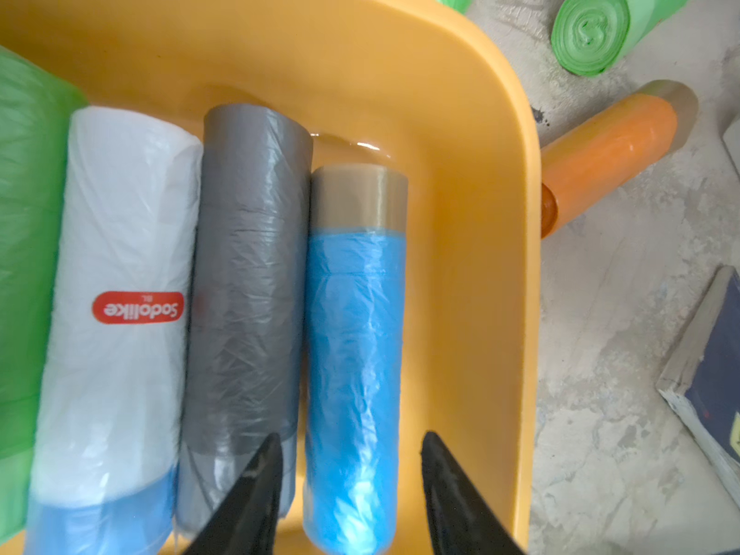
Operator: In a pixel editor, which arrow, right or left, would you hold to drag a marker placed on the dark blue book over to the white roll at (x=105, y=465)?
(1) right
(2) left
Robot: (2) left
Operator: Along the camera's left-right direction, which way would the grey roll at (x=246, y=320) have to move to get closer to the dark blue book: left or right?
(1) left
(2) right
Robot: (2) right
Operator: Horizontally in the camera view, the space between the green roll at (x=0, y=108) and the grey roll at (x=246, y=320) lies on which side of the grey roll at (x=246, y=320), left or right?
(1) right
(2) left
Robot: (2) left
Operator: If you slide a card upward over the picture from the bottom, which of the white roll at (x=105, y=465) or the grey roll at (x=246, y=320) disappears sooner?
(1) the grey roll
(2) the white roll
Robot: (2) the white roll
Operator: Facing the same way as the lens, would the white roll at (x=105, y=465) be off to your right or left?
(1) left
(2) right
Robot: (1) left
Operator: If they were exactly equal in size, which would fill less of the frame: the grey roll at (x=246, y=320) or the dark blue book?
(1) the grey roll
(2) the dark blue book
Robot: (2) the dark blue book
